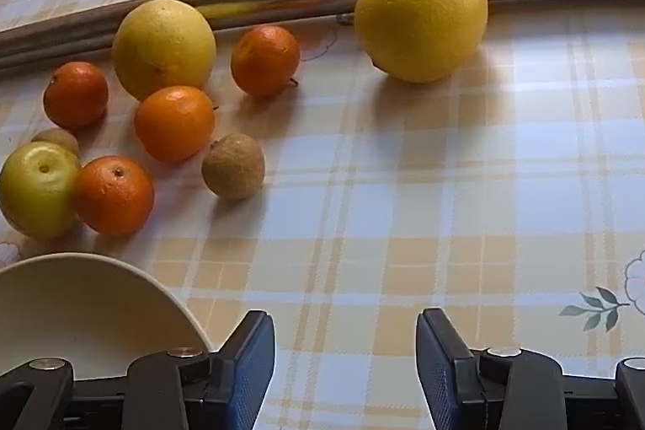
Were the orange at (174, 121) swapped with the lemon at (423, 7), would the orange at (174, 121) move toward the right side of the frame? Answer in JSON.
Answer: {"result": "yes"}
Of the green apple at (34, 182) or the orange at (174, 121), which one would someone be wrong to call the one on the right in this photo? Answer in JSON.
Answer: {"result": "the green apple"}
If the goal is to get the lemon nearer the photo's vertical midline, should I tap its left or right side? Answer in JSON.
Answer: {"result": "right"}
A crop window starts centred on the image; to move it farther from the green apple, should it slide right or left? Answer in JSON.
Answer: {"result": "right"}
